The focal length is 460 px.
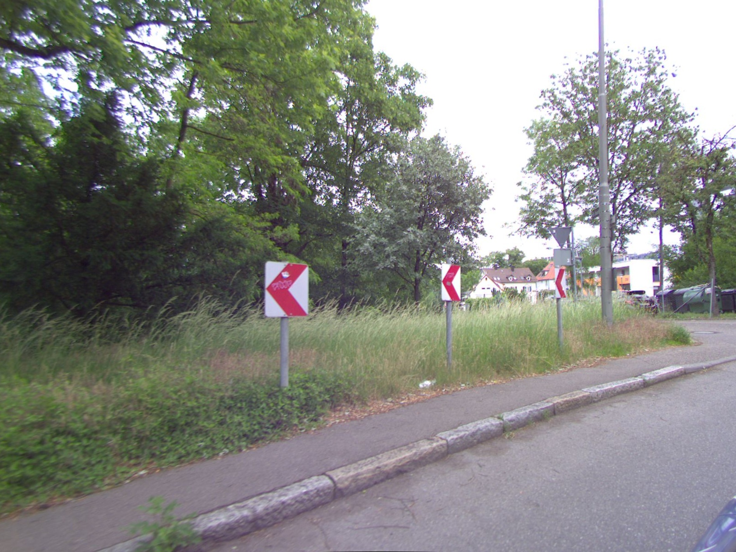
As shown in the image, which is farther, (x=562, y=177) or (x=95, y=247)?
(x=562, y=177)

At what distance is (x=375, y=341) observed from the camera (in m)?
7.31

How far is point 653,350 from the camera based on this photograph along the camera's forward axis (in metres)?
8.46

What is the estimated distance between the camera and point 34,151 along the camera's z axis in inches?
381

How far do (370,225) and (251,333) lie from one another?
8.25m

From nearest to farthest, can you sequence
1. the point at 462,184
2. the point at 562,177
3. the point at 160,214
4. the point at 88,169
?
the point at 160,214 < the point at 88,169 < the point at 462,184 < the point at 562,177

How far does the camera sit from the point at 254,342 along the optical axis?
6.44m

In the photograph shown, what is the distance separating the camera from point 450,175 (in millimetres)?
13579

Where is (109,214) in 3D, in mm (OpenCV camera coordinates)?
(-3850, -889, 6938)

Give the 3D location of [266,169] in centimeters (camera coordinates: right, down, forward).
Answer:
(-208, -210, 943)

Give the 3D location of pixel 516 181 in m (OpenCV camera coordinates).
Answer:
(11.89, -7.24, 35.96)

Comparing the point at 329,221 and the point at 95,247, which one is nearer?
the point at 95,247

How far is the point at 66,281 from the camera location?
7.58 meters

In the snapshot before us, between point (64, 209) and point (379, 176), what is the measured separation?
38.7 feet

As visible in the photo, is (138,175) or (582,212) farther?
(582,212)

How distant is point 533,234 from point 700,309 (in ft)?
53.1

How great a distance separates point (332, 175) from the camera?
23.6 metres

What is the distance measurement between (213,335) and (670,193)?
65.6ft

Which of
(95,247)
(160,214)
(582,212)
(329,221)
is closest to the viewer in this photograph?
(95,247)

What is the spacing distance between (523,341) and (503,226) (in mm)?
33123

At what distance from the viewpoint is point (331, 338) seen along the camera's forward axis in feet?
23.4

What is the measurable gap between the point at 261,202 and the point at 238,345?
11.6 metres

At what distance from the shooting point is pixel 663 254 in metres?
36.9
